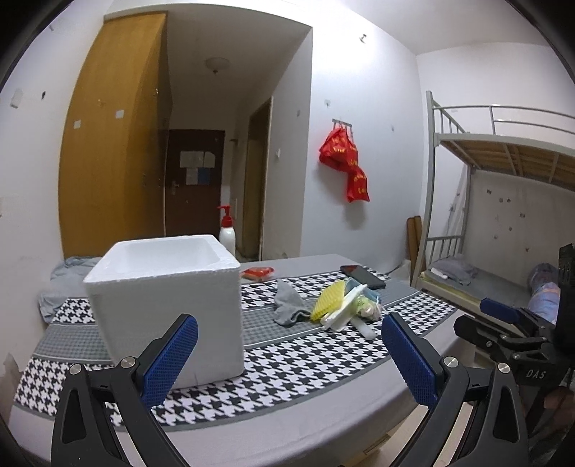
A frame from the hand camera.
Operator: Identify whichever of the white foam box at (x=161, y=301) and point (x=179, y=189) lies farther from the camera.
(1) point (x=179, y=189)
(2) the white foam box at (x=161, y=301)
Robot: (1)
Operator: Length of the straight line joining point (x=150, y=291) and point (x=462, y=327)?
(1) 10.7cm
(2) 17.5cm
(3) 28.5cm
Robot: (3)
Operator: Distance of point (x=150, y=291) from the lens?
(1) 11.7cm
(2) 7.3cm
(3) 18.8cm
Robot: (3)
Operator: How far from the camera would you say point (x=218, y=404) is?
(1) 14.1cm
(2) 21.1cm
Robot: (2)
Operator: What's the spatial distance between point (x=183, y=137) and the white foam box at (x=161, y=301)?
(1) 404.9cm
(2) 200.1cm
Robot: (1)
